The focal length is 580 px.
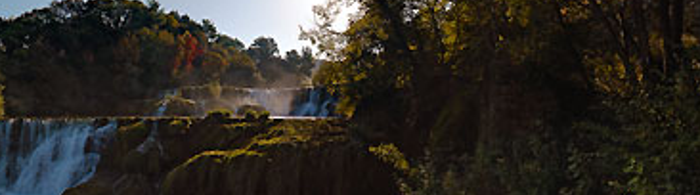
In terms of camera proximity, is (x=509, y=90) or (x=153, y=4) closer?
(x=509, y=90)

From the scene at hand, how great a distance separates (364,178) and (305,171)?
4.68 feet

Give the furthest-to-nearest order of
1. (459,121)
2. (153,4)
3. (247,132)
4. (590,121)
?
(153,4) > (247,132) > (459,121) > (590,121)

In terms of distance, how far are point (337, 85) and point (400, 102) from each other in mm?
1738

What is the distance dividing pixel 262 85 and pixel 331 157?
48.0 m

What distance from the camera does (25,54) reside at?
135ft

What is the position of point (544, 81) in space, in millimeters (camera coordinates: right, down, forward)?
(2692, -217, 9560)

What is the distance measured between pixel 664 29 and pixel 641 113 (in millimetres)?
1078

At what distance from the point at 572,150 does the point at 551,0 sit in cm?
238

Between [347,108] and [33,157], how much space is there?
512 inches

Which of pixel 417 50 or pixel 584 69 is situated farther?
pixel 417 50

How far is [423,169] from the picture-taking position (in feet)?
31.2

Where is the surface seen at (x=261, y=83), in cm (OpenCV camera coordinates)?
(-990, -145, 6027)

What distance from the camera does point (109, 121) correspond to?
19.6 meters

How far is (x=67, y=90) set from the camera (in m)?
42.8

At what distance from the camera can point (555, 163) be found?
8.09 metres

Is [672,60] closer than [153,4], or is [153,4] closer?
[672,60]

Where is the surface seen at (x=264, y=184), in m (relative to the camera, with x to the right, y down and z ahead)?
(-2.16, 2.07, 13.66)

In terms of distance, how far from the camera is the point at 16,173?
65.9 feet

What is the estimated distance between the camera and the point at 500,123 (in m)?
9.51

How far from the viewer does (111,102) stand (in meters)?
44.8

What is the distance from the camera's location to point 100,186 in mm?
16548

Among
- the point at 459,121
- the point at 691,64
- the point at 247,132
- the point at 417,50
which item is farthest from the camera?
the point at 247,132
